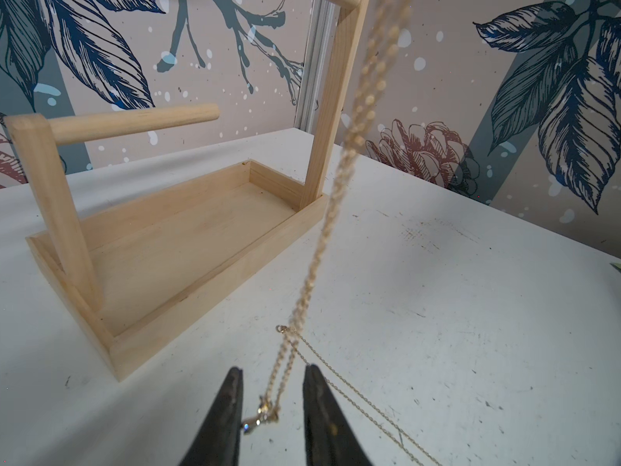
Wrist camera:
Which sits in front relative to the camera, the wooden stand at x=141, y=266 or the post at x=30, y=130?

Going with the post.

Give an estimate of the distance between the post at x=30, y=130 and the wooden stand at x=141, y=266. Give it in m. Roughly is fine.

About 0.16 m, straight-line.

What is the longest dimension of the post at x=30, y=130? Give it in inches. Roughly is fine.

Maybe 6 in.

